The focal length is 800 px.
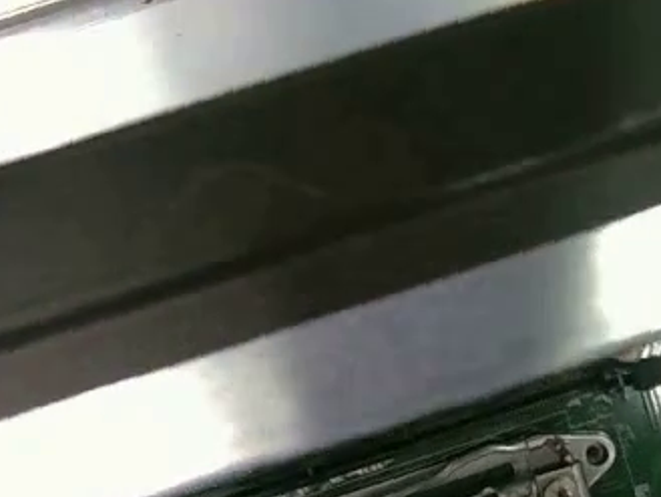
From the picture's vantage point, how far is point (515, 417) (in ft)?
0.621

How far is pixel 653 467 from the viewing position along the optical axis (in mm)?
190

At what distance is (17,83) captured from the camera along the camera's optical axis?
0.710 ft

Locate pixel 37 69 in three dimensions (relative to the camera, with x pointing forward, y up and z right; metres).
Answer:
(0.217, 0.047, -0.078)

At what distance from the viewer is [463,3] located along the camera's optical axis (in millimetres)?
219

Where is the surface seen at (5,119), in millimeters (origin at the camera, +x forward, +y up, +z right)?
(216, 34, -86)

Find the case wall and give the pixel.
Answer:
(324, 174)

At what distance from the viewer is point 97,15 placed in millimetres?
218

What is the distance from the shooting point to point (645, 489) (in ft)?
0.623

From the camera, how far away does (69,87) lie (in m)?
0.217

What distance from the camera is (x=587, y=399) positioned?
0.625 ft
